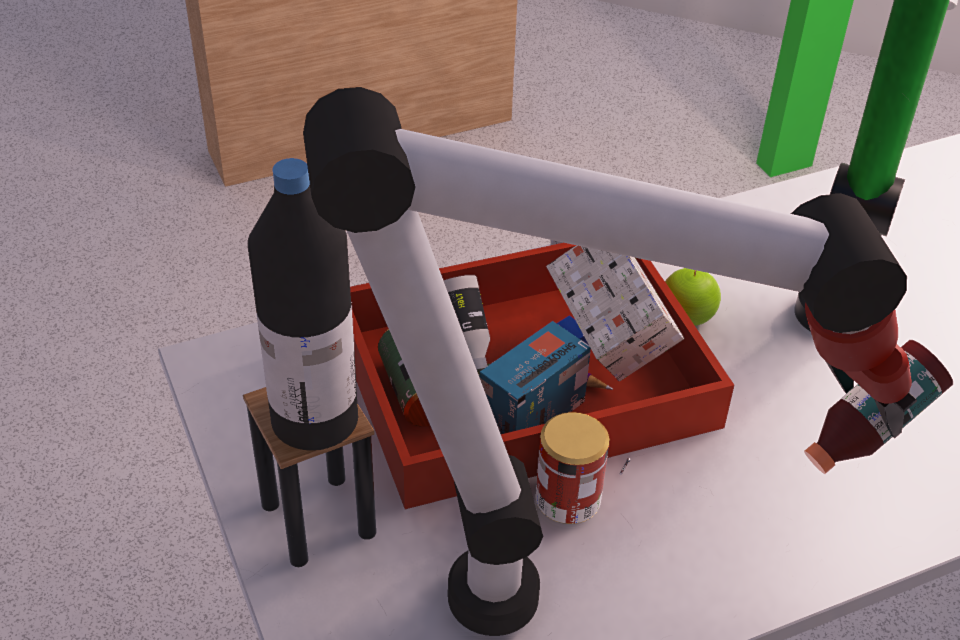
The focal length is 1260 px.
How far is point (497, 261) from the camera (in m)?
1.614
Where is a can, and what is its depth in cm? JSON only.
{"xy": [571, 467], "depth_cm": 133.3}
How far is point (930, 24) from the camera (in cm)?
132.0
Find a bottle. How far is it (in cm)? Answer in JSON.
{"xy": [862, 417], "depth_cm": 119.9}
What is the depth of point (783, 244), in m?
0.929
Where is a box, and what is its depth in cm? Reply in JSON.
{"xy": [614, 308], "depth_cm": 147.2}
